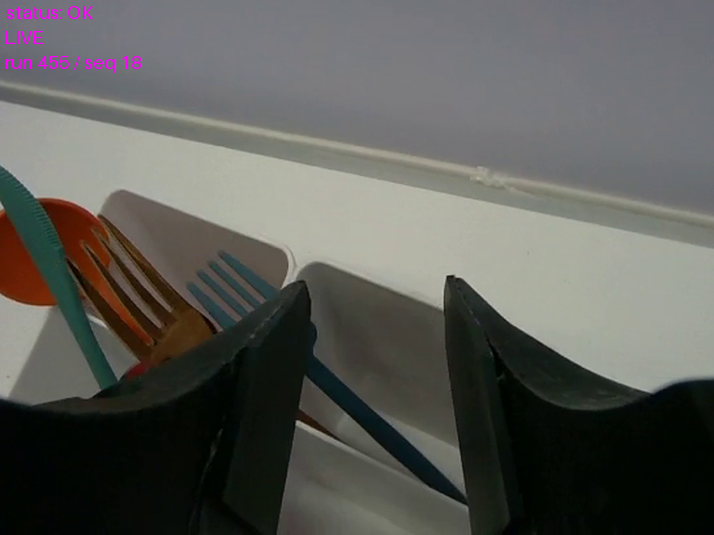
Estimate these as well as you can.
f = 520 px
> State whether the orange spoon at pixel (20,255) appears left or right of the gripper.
Confirmed: left.
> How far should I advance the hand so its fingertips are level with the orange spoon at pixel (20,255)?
Roughly 33 mm.
